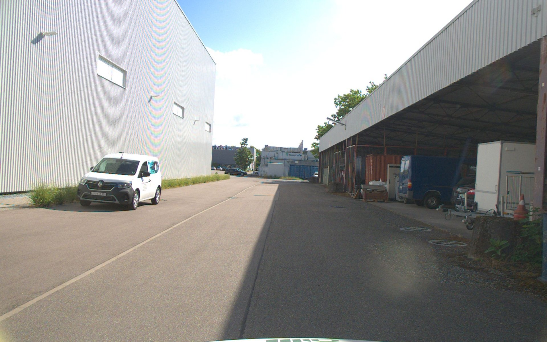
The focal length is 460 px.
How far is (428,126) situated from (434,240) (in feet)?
86.2

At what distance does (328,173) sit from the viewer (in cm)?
5091

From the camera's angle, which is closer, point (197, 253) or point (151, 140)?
point (197, 253)

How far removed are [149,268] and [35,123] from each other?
43.7 feet

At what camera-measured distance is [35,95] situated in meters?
17.8

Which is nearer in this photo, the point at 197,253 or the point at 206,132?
the point at 197,253

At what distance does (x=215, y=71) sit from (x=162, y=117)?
85.0 ft

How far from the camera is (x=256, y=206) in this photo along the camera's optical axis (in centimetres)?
1902

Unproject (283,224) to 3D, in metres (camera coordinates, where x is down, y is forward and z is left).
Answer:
(1.53, 13.17, -0.16)

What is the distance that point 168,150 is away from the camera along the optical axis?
38.5 meters

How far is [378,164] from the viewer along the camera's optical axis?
92.7 ft

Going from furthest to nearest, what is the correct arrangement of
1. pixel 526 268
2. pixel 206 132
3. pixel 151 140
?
1. pixel 206 132
2. pixel 151 140
3. pixel 526 268

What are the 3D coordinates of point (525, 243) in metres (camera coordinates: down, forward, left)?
(1.22, 7.78, -4.19)

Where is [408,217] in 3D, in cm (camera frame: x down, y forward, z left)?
(161, 1567, -444)

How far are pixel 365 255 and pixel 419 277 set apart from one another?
1.64m

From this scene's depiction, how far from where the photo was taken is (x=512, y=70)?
15740mm

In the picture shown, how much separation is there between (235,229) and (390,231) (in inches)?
159

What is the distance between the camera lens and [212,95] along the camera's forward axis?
5927 cm

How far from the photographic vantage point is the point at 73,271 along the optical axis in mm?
6853

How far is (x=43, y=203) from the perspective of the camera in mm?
13976

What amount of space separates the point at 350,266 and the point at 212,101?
5471cm

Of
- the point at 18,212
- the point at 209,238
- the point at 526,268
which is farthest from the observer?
the point at 18,212

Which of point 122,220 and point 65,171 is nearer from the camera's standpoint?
point 122,220
